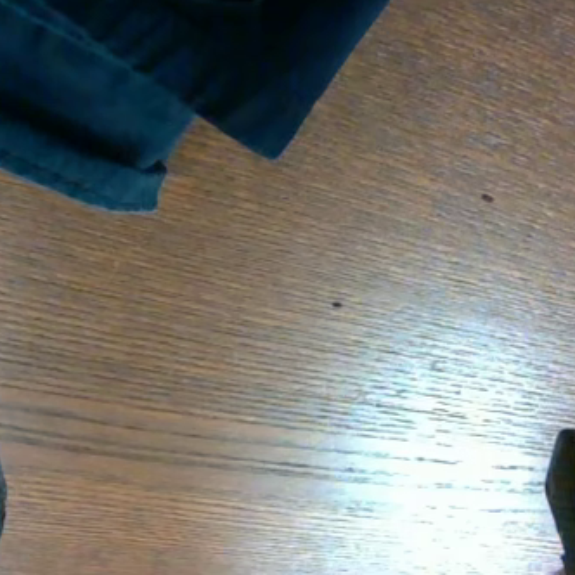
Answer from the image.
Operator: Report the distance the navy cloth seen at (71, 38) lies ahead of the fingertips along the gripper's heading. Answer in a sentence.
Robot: For the fingertips to be even with the navy cloth seen at (71, 38), the arm must advance 34 millimetres.
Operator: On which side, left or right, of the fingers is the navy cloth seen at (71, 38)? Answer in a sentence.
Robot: To reach the navy cloth seen at (71, 38), the hand has to go left.
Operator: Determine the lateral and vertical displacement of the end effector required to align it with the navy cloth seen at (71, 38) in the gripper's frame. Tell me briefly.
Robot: Shift 36 millimetres to the left and 65 millimetres up.
